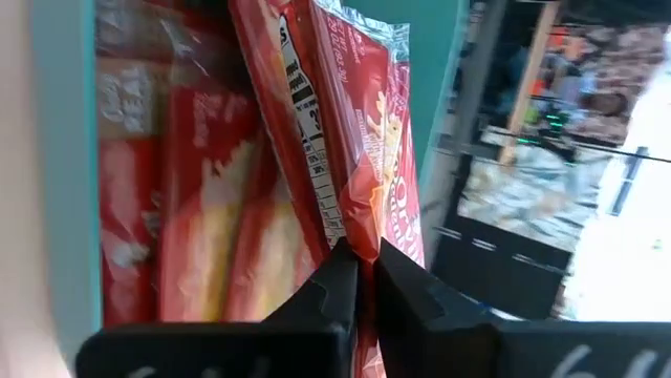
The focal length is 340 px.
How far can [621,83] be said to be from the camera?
2541mm

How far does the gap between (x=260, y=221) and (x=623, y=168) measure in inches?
136.60

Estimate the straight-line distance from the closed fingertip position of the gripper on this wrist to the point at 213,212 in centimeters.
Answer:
6.5

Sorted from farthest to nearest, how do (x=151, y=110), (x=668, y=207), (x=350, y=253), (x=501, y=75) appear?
(x=668, y=207)
(x=501, y=75)
(x=151, y=110)
(x=350, y=253)

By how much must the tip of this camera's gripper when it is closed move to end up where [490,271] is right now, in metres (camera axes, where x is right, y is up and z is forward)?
(1.494, -0.755, 3.136)

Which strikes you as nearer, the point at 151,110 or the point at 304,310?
the point at 304,310

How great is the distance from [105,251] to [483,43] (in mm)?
2693

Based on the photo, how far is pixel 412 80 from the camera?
207mm

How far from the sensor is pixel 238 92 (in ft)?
0.43

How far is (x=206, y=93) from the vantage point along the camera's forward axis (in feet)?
0.41

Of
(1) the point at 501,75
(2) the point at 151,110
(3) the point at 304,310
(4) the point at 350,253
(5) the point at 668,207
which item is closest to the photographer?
(3) the point at 304,310

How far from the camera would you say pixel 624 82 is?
253.2 cm

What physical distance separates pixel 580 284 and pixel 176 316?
370.9 centimetres

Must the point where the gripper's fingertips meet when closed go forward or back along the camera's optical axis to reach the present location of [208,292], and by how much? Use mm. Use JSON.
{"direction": "forward", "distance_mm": 34}

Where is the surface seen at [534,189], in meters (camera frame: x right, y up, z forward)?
(1.779, 0.010, 2.990)

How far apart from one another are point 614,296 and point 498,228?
3.526 feet

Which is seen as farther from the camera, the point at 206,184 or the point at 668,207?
the point at 668,207

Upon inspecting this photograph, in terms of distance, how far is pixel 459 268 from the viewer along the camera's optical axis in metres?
3.38

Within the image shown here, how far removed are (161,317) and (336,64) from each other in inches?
4.64

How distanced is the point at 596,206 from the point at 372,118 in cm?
350.4

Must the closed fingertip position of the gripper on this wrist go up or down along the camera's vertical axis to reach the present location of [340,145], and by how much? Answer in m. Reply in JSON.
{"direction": "up", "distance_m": 0.031}

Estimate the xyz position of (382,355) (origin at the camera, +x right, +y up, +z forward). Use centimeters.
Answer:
(1.3, -4.2, 8.7)

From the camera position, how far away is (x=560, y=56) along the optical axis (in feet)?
8.62

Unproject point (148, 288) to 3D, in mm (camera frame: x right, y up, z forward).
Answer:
(-72, -38, 132)

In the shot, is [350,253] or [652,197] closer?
[350,253]

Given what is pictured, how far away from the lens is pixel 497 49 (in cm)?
235.1

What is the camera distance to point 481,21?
229.0 centimetres
